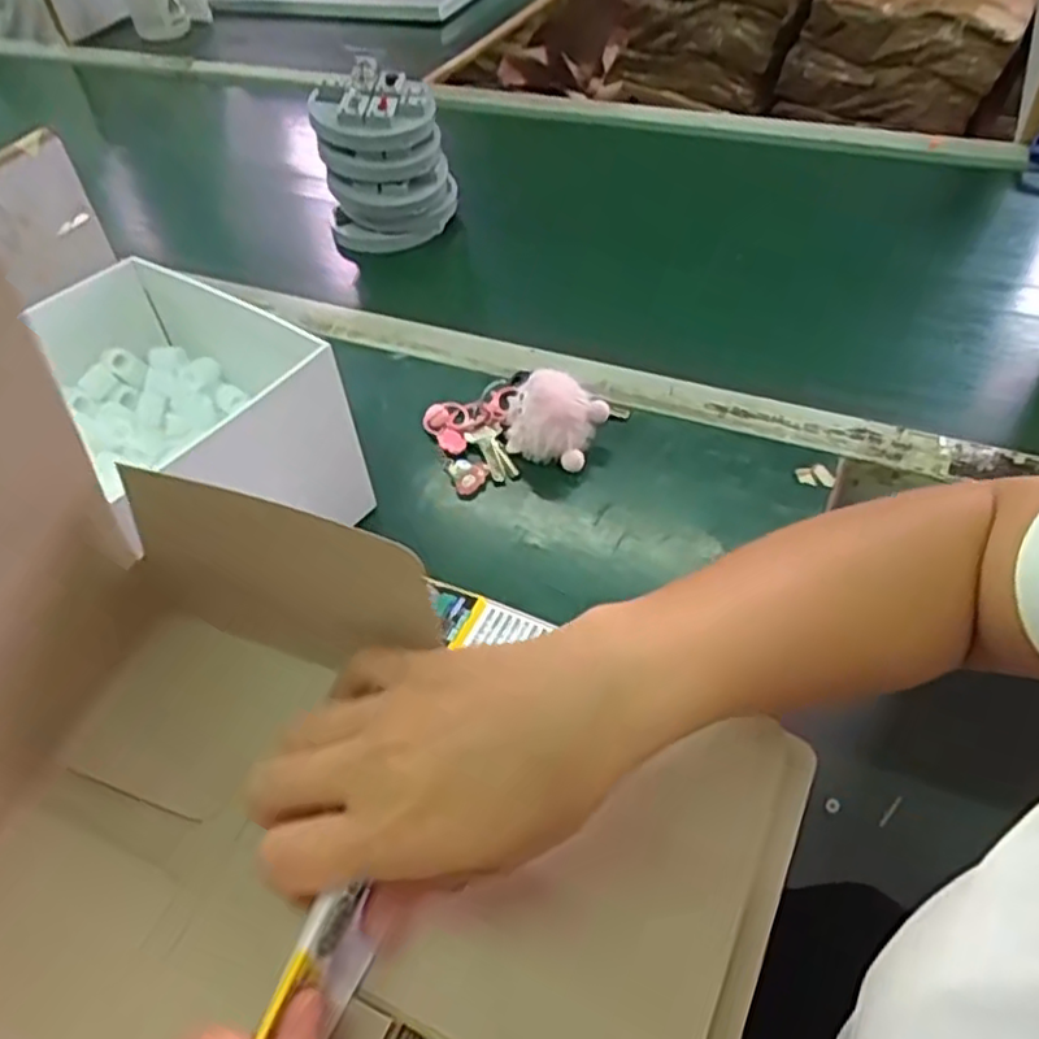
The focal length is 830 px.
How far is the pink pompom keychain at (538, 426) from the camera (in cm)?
52.6
